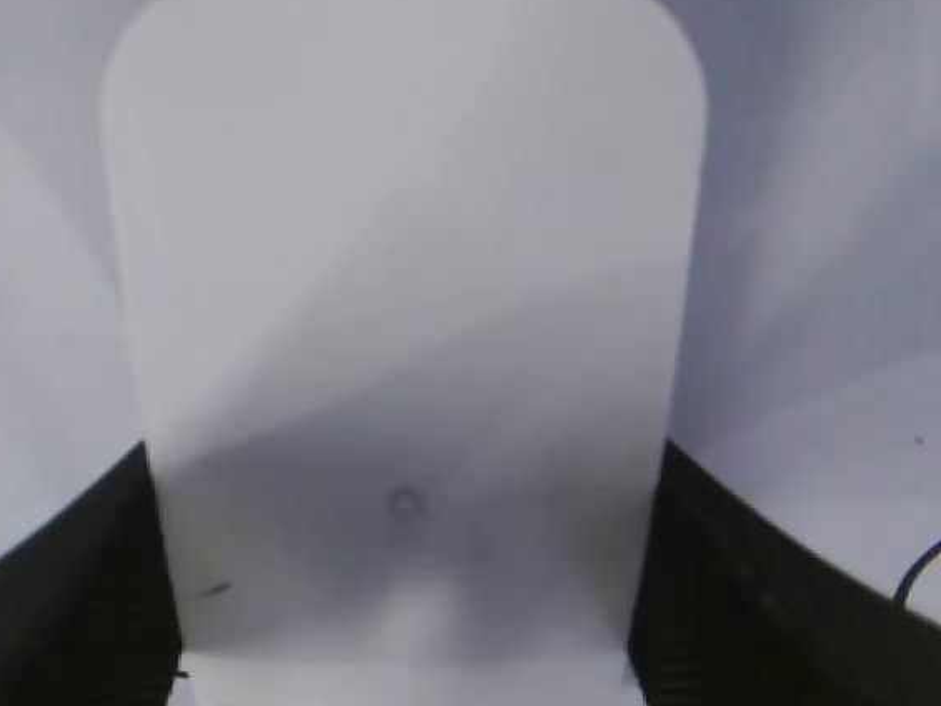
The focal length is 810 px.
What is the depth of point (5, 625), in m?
0.07
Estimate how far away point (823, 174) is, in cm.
10.3
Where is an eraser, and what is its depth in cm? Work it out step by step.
Location: (403, 268)
Edges: (132, 350), (677, 350)
Span in the image = 677 - 132 = 545 px
Real span ~ 6.1 cm
Distance from the camera = focal length * real span / span in the image = 810 * 6.1 / 545 = 9.1 cm
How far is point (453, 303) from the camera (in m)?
0.09
